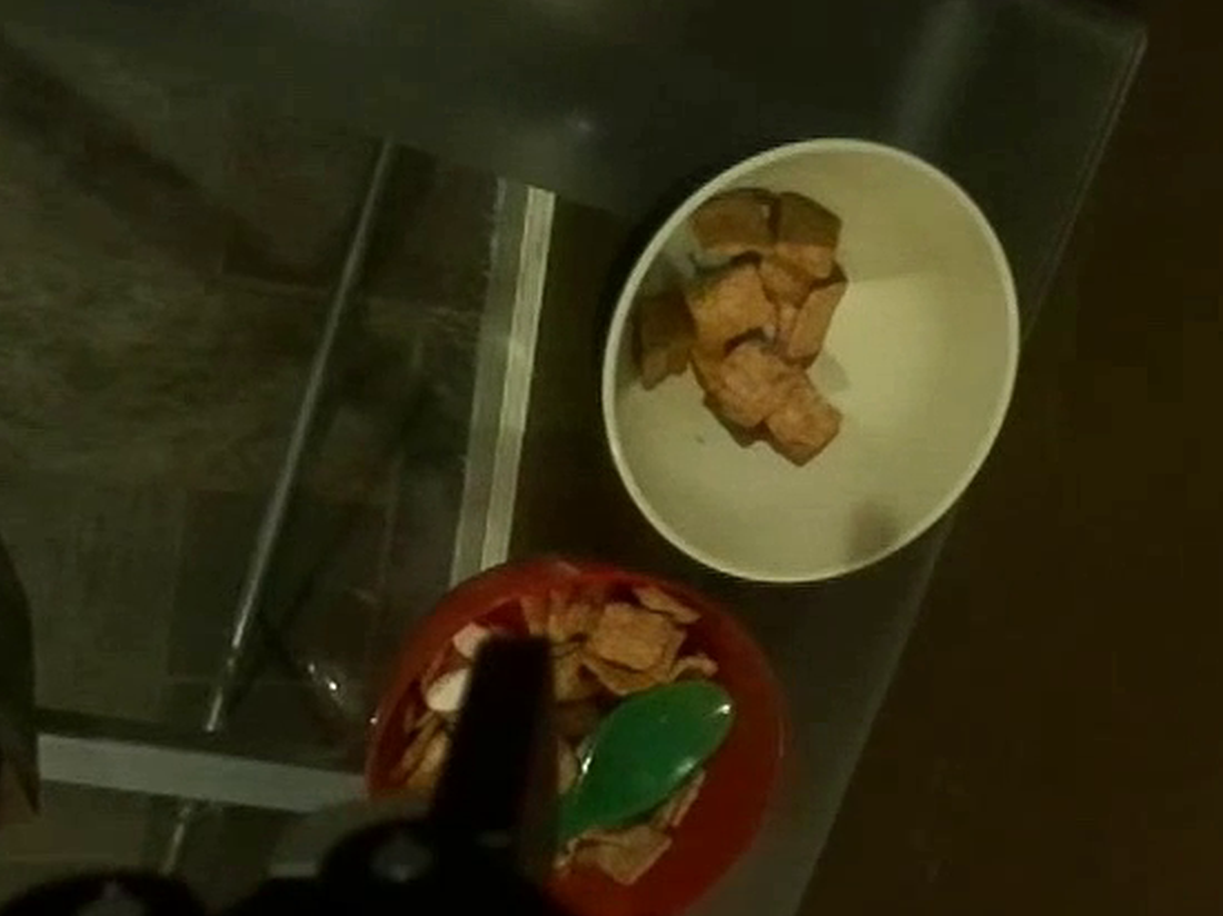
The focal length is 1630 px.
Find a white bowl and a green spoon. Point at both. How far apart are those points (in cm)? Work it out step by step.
White bowl: pixel (768, 521), depth: about 43.7 cm
Green spoon: pixel (670, 721), depth: about 45.8 cm
Difference across the image: about 6.2 cm
Depth difference = 45.8 - 43.7 = 2.1 cm
Distance = sqrt(difference across the image^2 + depth difference^2) = sqrt(6.2^2 + 2.1^2) = 6.5 cm
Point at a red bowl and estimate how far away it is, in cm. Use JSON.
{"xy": [719, 639], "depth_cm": 44.9}
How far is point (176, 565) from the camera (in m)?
1.240
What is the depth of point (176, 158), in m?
1.130
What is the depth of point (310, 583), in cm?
128.4
